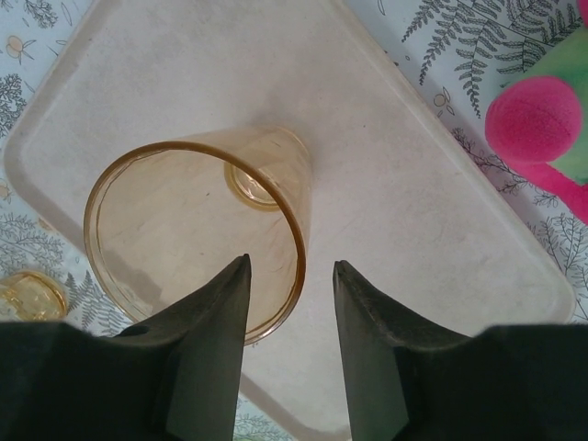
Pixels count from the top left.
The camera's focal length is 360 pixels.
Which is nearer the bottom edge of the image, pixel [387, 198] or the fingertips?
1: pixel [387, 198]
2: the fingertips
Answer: 2
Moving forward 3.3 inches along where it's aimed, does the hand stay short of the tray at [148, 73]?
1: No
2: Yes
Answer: 2
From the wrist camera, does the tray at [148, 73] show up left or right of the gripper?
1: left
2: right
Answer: 1
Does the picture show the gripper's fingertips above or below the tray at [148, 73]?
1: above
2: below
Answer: 2
